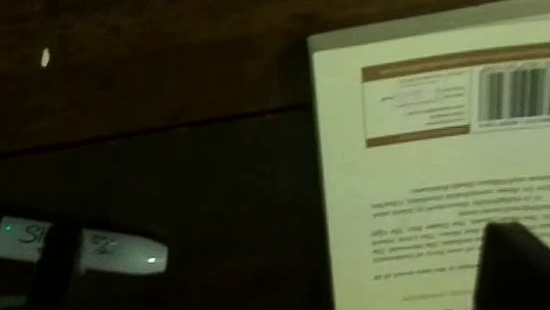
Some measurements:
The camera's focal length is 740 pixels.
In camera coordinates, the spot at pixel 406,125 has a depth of 342 millimeters.
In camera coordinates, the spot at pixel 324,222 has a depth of 366 millimeters.
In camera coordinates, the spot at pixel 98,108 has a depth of 348 millimeters.
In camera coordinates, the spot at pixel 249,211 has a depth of 380 millimeters.
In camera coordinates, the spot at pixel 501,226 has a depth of 162 millimeters.
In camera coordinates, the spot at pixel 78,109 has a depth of 347 millimeters.
